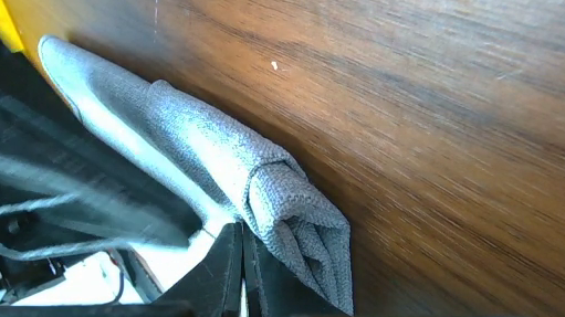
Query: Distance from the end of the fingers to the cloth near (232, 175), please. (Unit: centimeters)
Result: Approx. 4.2 cm.
